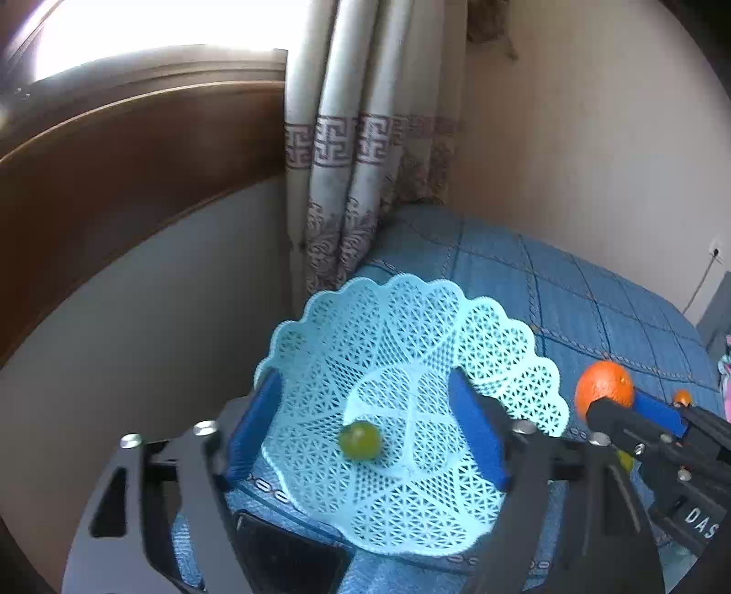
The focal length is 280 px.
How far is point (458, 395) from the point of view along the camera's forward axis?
0.310 ft

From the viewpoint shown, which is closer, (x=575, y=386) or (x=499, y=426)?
(x=499, y=426)

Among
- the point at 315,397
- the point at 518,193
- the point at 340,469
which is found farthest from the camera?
the point at 518,193

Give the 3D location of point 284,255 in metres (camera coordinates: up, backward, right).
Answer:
(0.056, -0.347, -0.100)

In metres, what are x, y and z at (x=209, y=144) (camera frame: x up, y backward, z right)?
(0.139, -0.197, -0.137)

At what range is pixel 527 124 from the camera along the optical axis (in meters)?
0.78

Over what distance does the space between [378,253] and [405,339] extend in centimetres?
13.5

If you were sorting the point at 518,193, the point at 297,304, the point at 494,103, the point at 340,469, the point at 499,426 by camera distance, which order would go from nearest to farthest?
the point at 499,426 < the point at 340,469 < the point at 297,304 < the point at 494,103 < the point at 518,193

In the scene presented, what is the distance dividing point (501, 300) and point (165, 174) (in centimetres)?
37.8

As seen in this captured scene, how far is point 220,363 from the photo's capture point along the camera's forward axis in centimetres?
28.9

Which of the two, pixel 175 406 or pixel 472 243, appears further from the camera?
pixel 472 243

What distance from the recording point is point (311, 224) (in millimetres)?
274

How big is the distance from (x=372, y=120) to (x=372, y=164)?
0.04m

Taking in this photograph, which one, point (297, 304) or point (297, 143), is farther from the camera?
point (297, 304)

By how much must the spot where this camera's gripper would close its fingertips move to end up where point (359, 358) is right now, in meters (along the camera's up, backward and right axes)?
(-0.015, -0.105, -0.003)

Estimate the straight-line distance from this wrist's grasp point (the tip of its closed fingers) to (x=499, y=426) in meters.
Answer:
0.07

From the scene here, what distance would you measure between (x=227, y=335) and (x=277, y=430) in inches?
7.22

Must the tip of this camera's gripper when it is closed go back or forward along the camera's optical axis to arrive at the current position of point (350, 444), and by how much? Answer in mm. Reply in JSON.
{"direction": "forward", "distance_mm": 34}

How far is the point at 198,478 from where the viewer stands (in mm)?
50

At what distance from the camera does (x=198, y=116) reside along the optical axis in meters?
0.17

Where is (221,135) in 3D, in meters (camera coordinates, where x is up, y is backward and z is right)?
(0.151, -0.203, -0.130)

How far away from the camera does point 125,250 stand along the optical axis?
15.8 cm

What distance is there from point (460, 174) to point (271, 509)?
1178 mm

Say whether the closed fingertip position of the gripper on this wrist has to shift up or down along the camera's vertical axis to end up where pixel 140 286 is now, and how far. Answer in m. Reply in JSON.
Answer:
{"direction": "up", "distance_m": 0.046}

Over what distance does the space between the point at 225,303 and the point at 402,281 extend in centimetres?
18.7

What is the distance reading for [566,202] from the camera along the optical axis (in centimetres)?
87.7

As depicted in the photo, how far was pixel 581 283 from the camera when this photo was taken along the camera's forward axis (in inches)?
14.95
